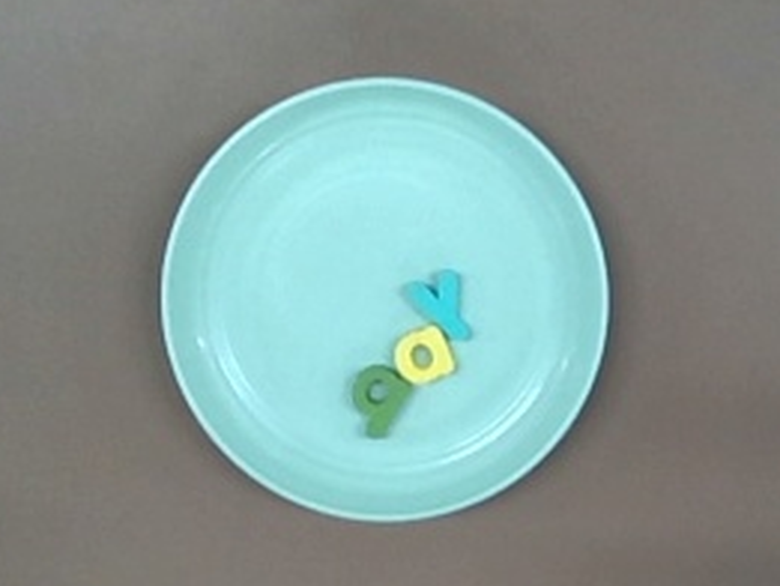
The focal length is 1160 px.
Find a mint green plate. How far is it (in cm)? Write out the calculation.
Position in the image: (366, 186)
Edge pixels: (162, 298), (608, 298)
Size in pixels = 608 - 162 = 446 px
Physical size ~ 19.9 cm
Depth = focal length * physical size / size in pixels = 1160 * 19.9 / 446 = 51.8 cm
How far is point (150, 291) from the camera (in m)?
0.543
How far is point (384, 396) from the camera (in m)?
0.545
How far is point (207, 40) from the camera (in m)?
0.517
